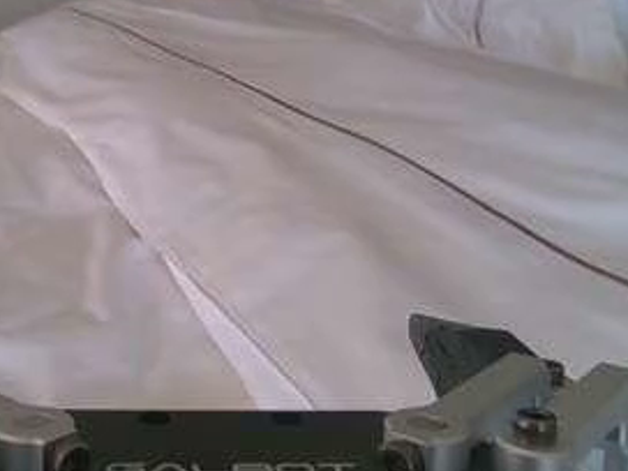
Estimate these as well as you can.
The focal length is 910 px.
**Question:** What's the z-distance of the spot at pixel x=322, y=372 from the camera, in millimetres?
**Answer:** 484 millimetres.

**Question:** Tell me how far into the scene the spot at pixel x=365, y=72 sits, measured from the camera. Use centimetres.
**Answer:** 84.3 centimetres.

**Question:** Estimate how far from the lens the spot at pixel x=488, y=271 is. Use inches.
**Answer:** 20.9 inches.

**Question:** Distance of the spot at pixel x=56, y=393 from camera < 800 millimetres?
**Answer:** Yes.

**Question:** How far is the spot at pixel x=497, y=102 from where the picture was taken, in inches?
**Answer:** 28.8 inches.

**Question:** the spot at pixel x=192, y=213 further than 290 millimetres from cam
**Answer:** Yes.

